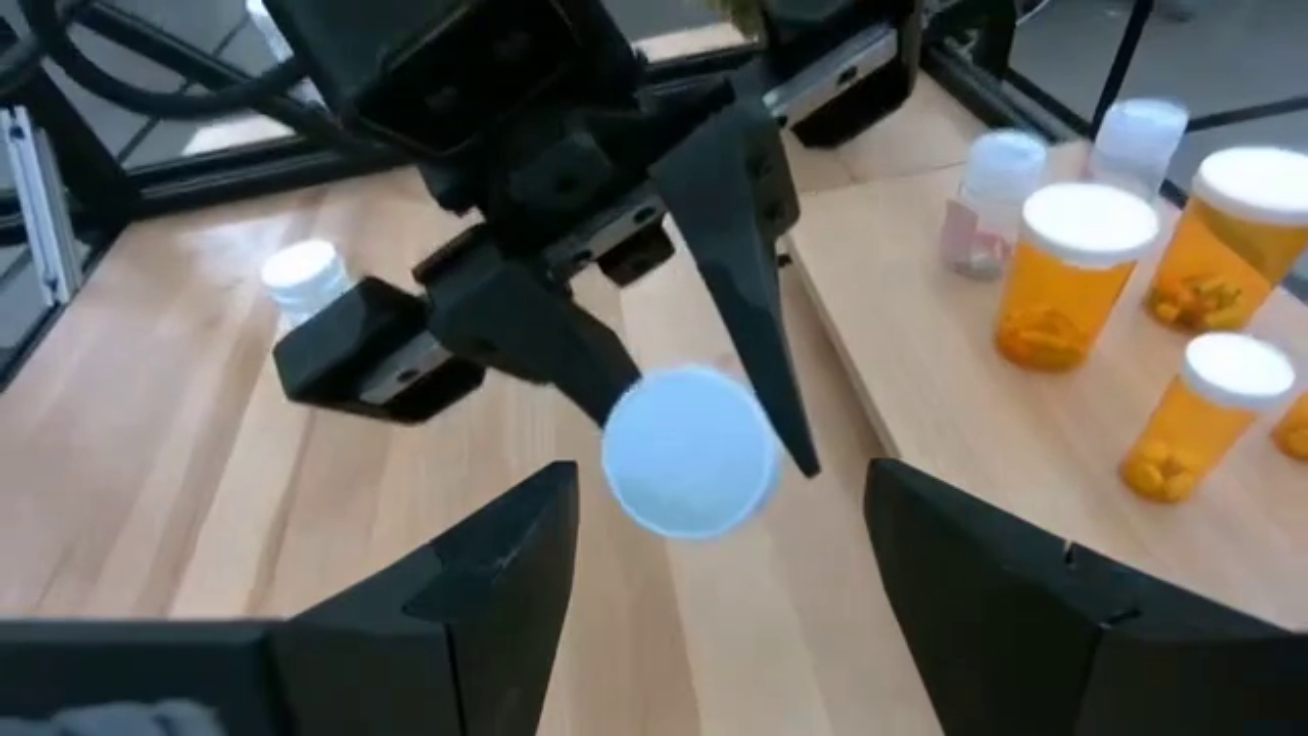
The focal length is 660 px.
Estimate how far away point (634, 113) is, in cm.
16.0
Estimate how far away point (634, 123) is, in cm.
16.0
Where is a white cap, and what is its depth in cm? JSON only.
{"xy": [687, 446], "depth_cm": 10.2}
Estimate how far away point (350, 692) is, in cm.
4.3
